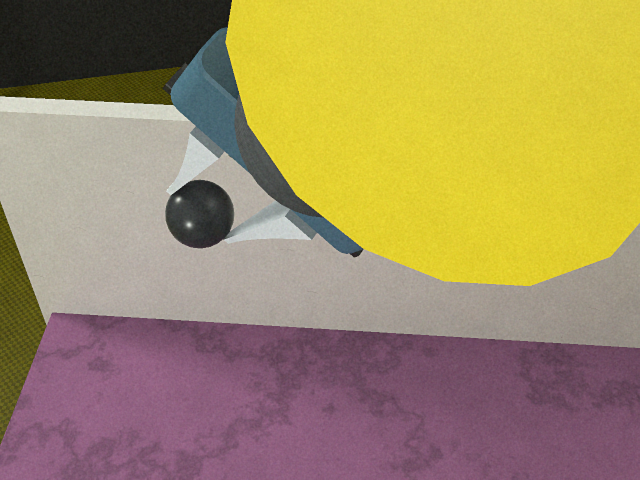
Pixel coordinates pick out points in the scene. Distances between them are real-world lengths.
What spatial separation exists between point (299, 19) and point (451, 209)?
2.26 inches

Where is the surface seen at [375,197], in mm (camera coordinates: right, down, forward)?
(14, -11, 202)

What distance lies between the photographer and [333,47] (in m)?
0.178

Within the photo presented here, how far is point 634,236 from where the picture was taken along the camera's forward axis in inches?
27.36

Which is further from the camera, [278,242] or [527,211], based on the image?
[278,242]

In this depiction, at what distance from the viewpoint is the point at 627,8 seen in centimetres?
14.0

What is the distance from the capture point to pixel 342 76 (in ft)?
0.597

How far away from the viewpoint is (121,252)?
75.3cm

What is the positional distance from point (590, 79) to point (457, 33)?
28 mm

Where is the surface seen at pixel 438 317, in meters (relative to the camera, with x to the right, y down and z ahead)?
(0.118, 0.077, 0.792)

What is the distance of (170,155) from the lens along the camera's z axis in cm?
66.3

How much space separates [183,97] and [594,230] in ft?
0.664

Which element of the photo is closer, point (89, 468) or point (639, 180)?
point (639, 180)

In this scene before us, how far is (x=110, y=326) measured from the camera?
81.5cm

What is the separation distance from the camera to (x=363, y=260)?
73.9 centimetres

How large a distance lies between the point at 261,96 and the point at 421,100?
4.4 cm

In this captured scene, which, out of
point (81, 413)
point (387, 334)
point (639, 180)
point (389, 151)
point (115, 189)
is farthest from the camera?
point (387, 334)
